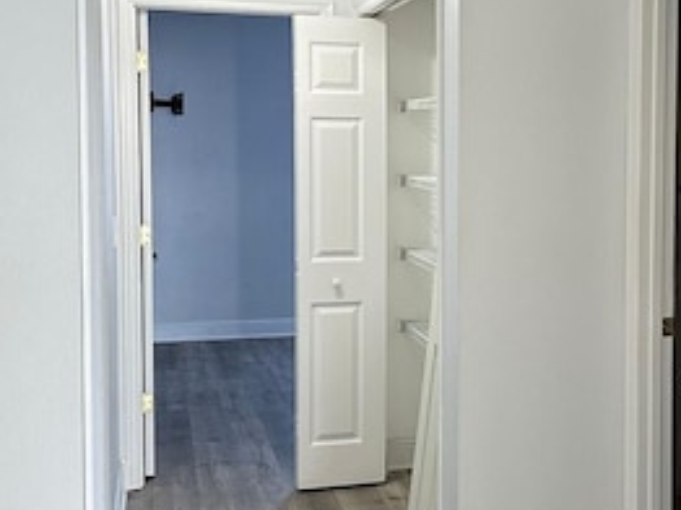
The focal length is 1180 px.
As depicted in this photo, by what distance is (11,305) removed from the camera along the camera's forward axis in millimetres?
2328

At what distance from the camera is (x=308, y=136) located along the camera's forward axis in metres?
4.84

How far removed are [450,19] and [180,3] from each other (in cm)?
197

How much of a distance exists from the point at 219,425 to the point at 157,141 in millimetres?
3041

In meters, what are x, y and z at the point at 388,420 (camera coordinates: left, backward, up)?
(-0.22, -5.23, -0.73)

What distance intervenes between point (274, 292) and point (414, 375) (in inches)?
149

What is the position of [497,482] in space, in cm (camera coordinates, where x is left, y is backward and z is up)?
(-45, -333, -65)

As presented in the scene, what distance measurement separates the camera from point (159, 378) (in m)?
7.46

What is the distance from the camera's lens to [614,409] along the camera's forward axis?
3.36m

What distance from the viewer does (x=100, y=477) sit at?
133 inches

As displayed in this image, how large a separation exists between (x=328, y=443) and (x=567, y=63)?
2259 millimetres

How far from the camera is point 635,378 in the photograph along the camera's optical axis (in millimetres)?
3314

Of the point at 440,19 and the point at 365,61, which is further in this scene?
the point at 365,61

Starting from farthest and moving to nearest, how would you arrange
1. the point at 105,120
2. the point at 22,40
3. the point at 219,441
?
1. the point at 219,441
2. the point at 105,120
3. the point at 22,40

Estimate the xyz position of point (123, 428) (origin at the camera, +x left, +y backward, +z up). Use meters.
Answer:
(0.84, -4.82, -0.68)

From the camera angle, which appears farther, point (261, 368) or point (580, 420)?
point (261, 368)

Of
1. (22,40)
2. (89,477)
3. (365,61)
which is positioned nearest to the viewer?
(22,40)

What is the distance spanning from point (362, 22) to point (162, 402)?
112 inches

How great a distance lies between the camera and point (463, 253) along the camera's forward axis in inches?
128

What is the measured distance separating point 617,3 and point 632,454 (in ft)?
4.25

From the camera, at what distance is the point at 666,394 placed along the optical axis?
3.35 metres

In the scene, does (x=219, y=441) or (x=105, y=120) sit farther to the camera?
(x=219, y=441)

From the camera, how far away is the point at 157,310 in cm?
873
